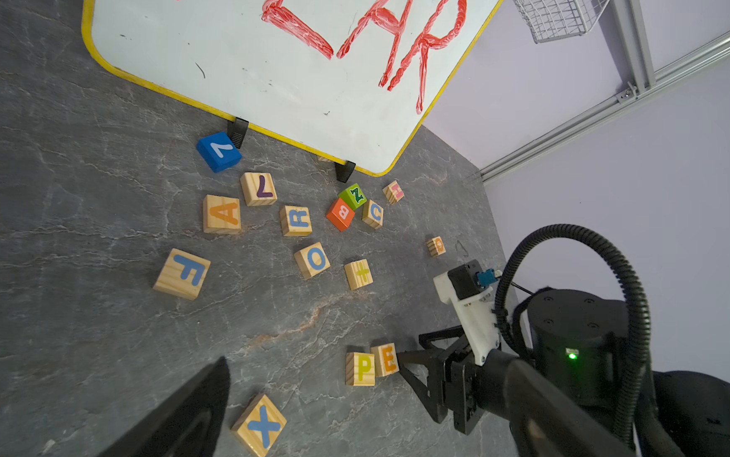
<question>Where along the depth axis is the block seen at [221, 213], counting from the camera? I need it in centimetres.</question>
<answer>About 26cm</answer>
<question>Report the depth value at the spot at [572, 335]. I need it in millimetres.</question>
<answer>About 197mm</answer>
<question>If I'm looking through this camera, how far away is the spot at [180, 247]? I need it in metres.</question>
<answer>About 0.24m</answer>
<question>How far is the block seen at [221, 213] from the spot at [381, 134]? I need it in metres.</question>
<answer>About 0.23m</answer>
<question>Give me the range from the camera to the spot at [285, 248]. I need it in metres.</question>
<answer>About 0.31m</answer>
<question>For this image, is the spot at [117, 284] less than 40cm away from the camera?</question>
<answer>Yep</answer>
